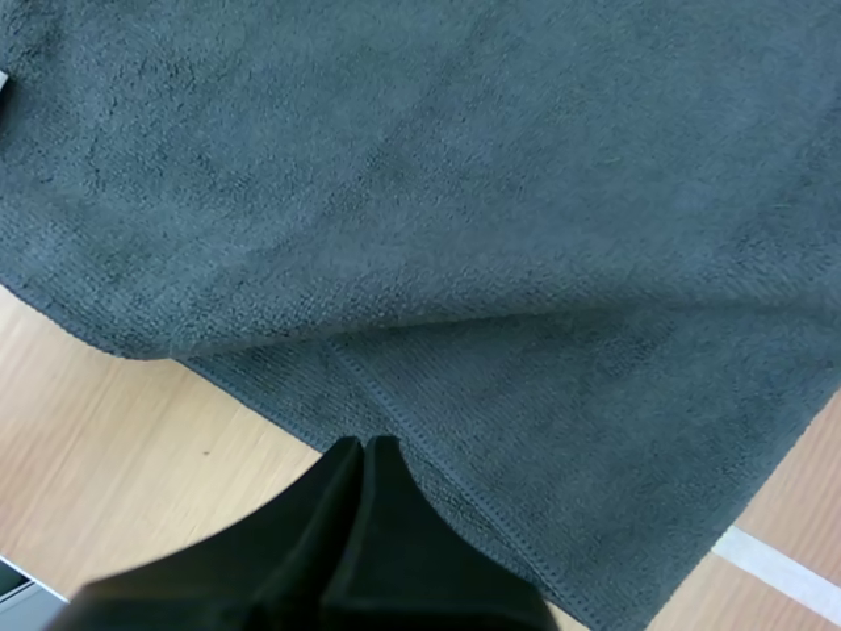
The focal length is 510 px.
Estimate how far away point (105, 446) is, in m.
0.193
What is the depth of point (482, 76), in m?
0.198
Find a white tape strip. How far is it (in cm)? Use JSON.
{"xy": [775, 559], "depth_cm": 18.2}
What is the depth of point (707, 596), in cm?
18.2
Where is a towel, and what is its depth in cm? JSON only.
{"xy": [460, 197], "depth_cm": 19.1}
